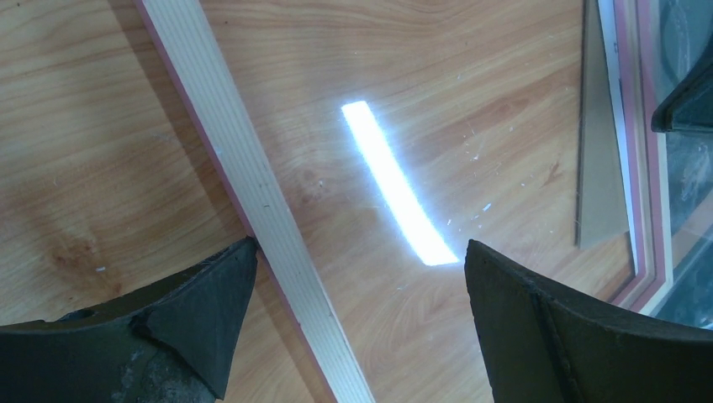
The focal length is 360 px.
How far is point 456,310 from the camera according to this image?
9.13 inches

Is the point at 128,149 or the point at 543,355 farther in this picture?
the point at 128,149

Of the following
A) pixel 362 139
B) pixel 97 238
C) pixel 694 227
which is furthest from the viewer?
pixel 694 227

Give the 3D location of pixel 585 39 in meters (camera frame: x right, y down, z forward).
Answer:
(0.166, -0.124, 0.268)

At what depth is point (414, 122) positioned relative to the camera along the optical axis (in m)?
0.197

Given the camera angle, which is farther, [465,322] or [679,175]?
[679,175]

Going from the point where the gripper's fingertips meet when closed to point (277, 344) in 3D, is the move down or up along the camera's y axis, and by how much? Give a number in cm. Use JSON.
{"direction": "down", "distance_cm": 4.8}

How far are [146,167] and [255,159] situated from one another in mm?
39

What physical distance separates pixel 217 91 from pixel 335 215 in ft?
0.248

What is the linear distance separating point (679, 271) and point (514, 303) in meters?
0.457

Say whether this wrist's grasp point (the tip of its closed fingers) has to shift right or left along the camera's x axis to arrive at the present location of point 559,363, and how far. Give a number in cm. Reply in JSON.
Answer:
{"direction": "right", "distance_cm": 4.5}

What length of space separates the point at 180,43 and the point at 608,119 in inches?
12.43

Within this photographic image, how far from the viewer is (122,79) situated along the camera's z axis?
5.01 inches

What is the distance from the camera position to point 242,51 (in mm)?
147

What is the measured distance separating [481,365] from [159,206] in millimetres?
226

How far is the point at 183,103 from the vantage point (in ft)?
0.453

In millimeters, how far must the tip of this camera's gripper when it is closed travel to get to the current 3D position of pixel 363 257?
42

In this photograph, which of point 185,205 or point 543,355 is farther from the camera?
point 185,205

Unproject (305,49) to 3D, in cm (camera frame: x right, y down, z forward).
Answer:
(-2.6, -6.9, 16.1)

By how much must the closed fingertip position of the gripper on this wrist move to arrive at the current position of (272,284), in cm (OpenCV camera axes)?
(-3.9, 1.8, 1.4)

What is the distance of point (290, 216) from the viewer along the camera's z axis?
0.158 m

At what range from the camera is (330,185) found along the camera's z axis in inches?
6.90

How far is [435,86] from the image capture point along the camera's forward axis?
0.662ft

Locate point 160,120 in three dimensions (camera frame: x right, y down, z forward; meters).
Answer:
(-0.076, -0.032, 0.135)

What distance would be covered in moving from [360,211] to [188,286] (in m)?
0.104

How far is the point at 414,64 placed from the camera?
19.3 cm

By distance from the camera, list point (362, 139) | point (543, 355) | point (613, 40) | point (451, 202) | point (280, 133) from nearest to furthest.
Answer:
1. point (543, 355)
2. point (280, 133)
3. point (362, 139)
4. point (451, 202)
5. point (613, 40)
